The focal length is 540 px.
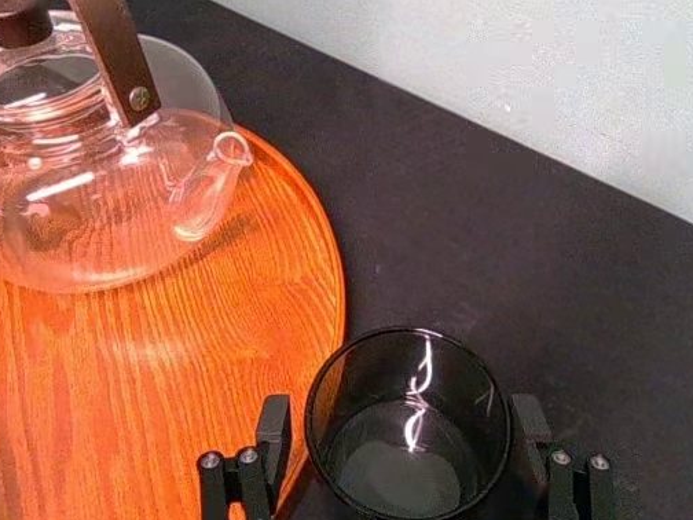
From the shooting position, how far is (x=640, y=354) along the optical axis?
0.24m

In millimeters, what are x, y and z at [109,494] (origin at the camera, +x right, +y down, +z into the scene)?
(-91, 91, 216)

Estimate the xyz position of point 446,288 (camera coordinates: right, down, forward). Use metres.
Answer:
(0.051, 0.014, 0.273)

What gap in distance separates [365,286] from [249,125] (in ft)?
0.52

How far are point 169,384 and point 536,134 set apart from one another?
254 mm

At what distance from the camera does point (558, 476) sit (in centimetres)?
14.5

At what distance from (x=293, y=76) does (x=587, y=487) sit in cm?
34.6

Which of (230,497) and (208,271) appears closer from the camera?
(230,497)

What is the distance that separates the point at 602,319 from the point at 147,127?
227 mm

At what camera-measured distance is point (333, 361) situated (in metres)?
0.19

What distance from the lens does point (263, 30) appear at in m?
0.45

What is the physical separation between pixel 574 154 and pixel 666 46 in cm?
8.5

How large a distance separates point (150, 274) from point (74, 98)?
0.279 ft

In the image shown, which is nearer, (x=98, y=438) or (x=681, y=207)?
(x=98, y=438)

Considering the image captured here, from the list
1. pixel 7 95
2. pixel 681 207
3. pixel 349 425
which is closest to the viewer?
pixel 349 425

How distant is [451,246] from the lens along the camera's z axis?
29.1 cm

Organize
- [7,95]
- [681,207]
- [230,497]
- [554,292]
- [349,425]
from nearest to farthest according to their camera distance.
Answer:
[230,497], [349,425], [7,95], [554,292], [681,207]

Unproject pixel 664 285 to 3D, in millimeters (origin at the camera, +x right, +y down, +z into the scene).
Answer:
(163, 13, 267)

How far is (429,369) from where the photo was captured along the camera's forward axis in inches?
7.77

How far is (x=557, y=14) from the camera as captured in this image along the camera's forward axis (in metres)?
0.28

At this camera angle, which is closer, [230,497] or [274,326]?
[230,497]

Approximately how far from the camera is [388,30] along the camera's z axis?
0.36 m

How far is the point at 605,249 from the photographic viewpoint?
28.4 cm
